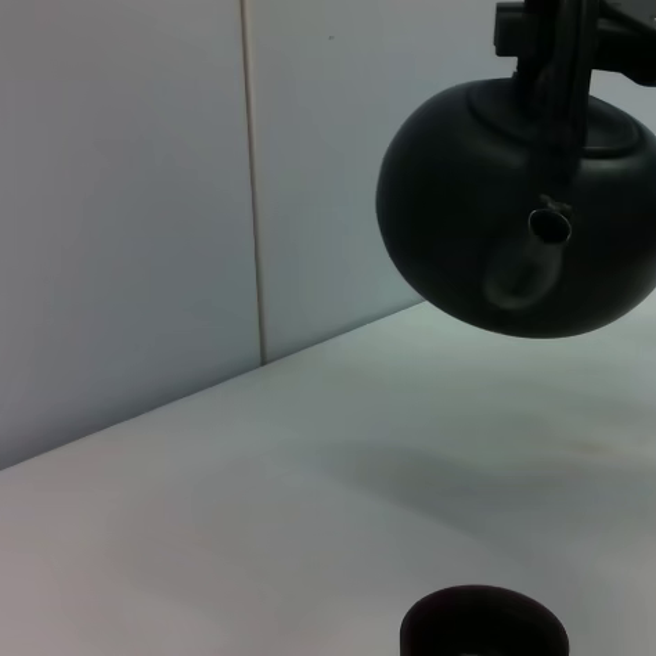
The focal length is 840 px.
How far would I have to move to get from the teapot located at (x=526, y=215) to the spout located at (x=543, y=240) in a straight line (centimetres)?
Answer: 1.0 cm
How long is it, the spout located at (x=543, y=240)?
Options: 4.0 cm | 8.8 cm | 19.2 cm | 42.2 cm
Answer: 4.0 cm
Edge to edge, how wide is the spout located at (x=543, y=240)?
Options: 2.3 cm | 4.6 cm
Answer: 2.3 cm
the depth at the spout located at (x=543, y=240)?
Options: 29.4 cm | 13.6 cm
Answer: 29.4 cm
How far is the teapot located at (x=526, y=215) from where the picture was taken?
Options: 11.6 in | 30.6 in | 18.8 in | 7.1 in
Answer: 11.6 in
